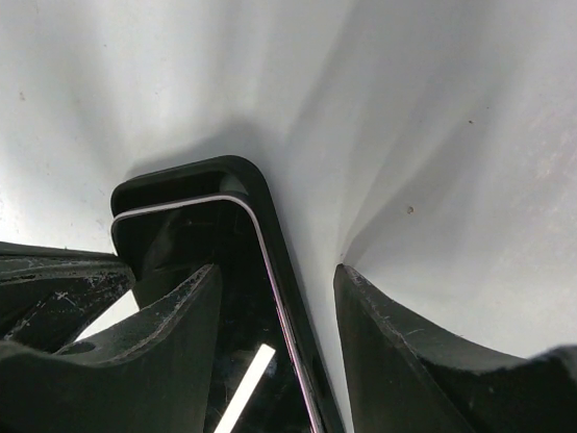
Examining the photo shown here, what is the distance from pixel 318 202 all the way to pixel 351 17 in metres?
0.060

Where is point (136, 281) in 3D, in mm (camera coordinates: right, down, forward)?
(-67, 29, 178)

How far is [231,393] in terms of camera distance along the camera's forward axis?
0.178m

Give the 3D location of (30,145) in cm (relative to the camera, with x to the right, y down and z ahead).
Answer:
(-12.8, -3.5, 19.8)

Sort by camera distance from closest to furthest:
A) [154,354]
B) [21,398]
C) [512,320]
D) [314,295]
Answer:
[21,398], [154,354], [512,320], [314,295]

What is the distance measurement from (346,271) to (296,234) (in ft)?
0.093

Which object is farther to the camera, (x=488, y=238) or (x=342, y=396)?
(x=342, y=396)

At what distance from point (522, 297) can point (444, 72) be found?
74 millimetres

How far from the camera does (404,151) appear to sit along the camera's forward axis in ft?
0.420

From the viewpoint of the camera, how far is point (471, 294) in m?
0.136

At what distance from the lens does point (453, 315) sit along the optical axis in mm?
141

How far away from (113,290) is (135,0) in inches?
4.37

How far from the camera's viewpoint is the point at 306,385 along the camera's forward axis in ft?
0.530

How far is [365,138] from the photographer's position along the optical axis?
13.2 cm

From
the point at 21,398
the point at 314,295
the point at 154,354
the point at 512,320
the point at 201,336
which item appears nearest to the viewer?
the point at 21,398

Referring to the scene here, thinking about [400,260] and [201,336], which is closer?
[201,336]

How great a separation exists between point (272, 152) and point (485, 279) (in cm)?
8.3

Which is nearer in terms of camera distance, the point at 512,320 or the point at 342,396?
the point at 512,320

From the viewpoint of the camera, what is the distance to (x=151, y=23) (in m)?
0.147

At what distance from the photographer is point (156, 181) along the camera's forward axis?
0.162 meters

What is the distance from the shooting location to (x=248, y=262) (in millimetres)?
151

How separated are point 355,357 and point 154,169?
0.373ft

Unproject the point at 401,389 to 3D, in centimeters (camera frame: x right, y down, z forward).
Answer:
(1.9, 3.0, 6.9)
